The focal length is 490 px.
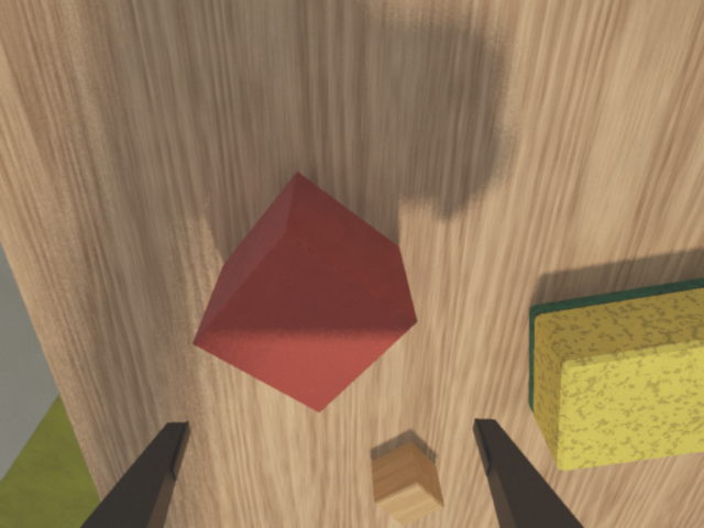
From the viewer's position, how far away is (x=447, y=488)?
0.930ft

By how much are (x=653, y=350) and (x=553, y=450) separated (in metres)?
0.07

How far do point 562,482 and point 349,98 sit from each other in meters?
0.25

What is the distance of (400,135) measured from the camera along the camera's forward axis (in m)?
0.18

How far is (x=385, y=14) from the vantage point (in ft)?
0.52

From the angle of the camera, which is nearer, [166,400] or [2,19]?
[2,19]

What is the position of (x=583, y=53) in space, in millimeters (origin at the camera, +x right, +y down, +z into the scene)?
(79, -72, 167)

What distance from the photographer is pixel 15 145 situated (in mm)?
177

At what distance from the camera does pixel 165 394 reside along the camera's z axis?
0.24m

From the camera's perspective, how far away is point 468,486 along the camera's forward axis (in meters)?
0.28

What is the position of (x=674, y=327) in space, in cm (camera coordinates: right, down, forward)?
(12.6, 2.5, 19.1)

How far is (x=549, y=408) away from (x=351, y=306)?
0.384 feet

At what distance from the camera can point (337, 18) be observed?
0.16 metres

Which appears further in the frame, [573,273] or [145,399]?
[145,399]

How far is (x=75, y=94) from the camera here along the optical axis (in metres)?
0.17

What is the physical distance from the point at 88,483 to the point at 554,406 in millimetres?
1312

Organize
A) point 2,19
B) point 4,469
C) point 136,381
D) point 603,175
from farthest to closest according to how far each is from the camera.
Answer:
point 4,469 > point 136,381 > point 603,175 > point 2,19
